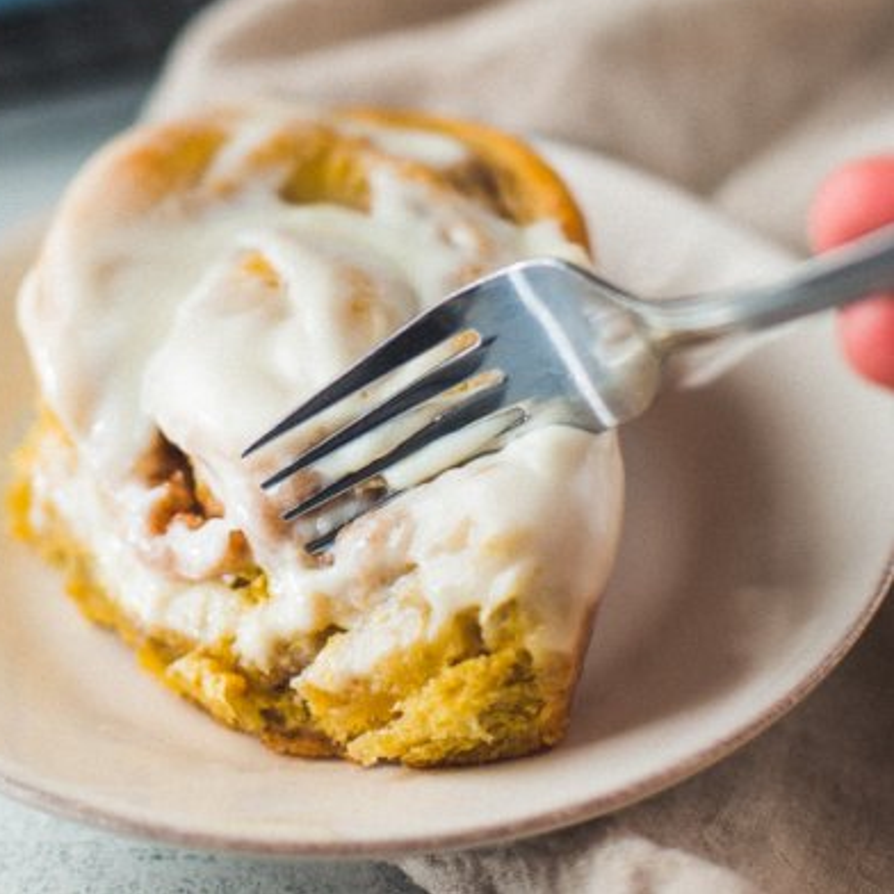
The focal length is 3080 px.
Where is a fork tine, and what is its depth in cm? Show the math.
Pixel: (379, 361)
Edges: (242, 457), (477, 288)
Size in pixels = √((477 - 242)² + (457 - 288)²) = 289 px
True size ≈ 4.0 cm
Depth = focal length × true size / size in pixels = 3080 × 4.0 / 289 = 42.6 cm
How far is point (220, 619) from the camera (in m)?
0.430
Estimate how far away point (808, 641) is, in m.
0.421
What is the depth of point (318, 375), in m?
0.434
